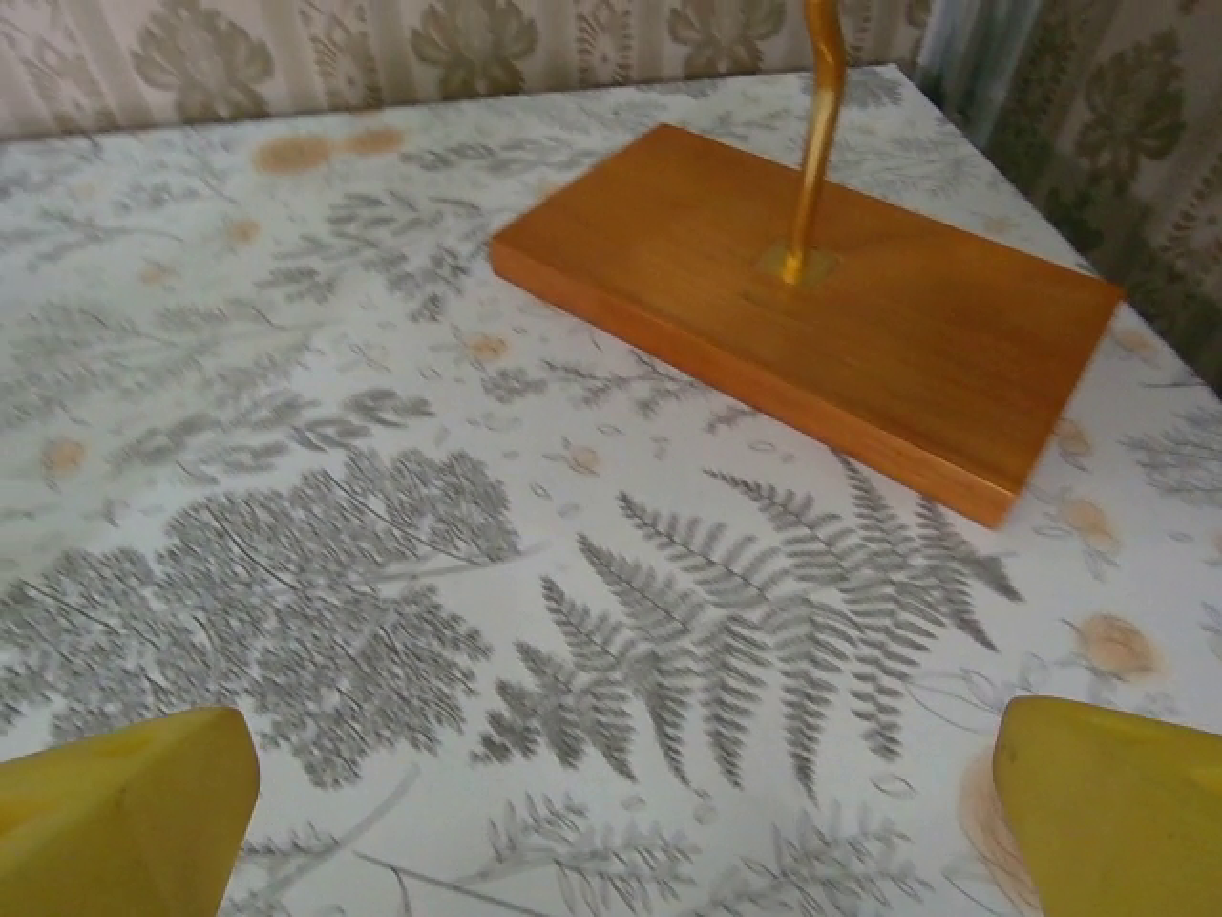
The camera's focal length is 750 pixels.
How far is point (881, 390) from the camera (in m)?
0.242
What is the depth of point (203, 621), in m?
0.208
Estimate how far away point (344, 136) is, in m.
0.381
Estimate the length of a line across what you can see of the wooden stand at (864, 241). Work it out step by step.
Physical size ≈ 20.9 cm
Edges: (651, 130), (1090, 359)
Apparent size = √((1090 - 651)² + (359 - 130)²) = 495 px
